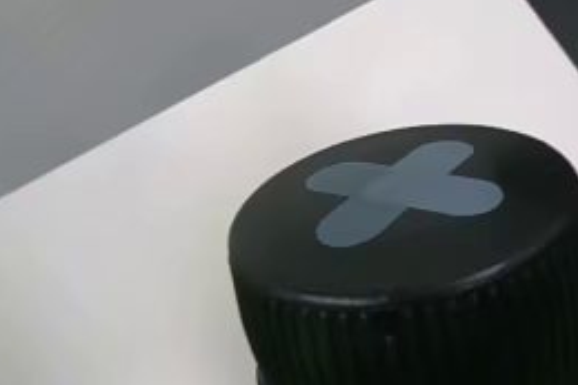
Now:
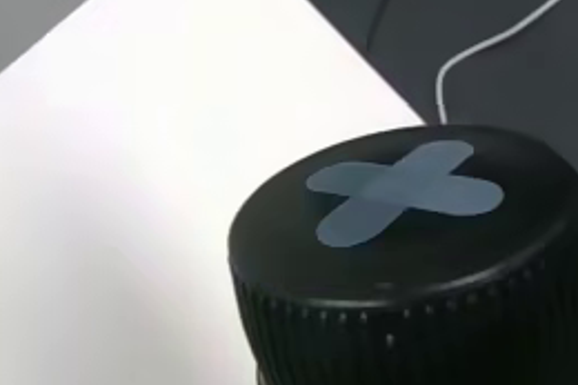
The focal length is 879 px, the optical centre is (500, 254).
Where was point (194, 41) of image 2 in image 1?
[446, 46]
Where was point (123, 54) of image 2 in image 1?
[385, 47]
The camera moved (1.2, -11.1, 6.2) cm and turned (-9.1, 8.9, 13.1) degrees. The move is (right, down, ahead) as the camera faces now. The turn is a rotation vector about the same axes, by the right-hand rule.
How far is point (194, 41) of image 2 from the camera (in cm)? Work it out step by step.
In image 1: (446, 46)
Lens distortion: small
Corrected for the turn = (446, 46) rotated by (9.1, -8.9, -13.1) degrees = (234, -80)
Disparity in y = -80 - 41 = -121 px
Pixels from centre = -80 - 254 = -334 px
Depth = (focal length * move down - pixels from centre * move ahead) / disparity = (879 * (-11.1) - (-334) * 6.2) / (-121) = (-9756.9 - (-2070.8)) / (-121) = -7686.1 / (-121) = 63.5 cm
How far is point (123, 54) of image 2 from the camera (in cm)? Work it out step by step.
In image 1: (385, 47)
Lens distortion: small
Corrected for the turn = (385, 47) rotated by (9.1, -8.9, -13.1) degrees = (168, -66)
Disparity in y = -66 - 54 = -120 px
Pixels from centre = -66 - 254 = -320 px
Depth = (focal length * move down - pixels from centre * move ahead) / disparity = (879 * (-11.1) - (-320) * 6.2) / (-120) = (-9756.9 - (-1984)) / (-120) = -7772.9 / (-120) = 64.8 cm
